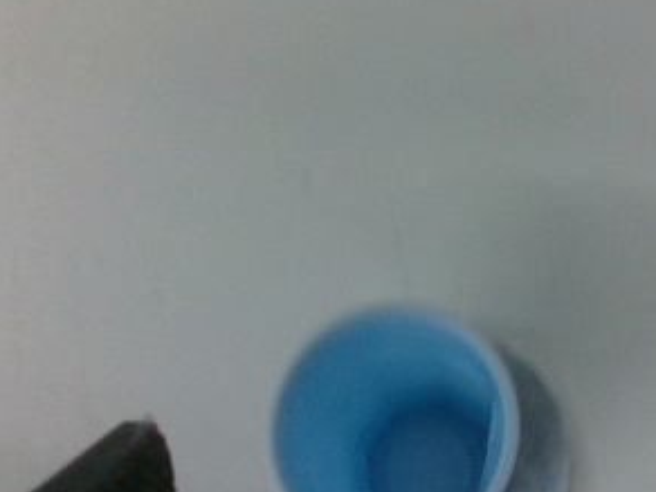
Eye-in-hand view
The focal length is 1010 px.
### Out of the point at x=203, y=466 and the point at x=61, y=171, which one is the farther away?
The point at x=61, y=171 is the more distant one.

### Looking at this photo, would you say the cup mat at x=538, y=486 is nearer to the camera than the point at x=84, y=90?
yes

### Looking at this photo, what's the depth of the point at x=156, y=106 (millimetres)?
Around 435 mm.

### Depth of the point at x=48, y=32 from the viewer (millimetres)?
Somewhere near 462 mm.

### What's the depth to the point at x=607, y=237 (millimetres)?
368 mm or so.

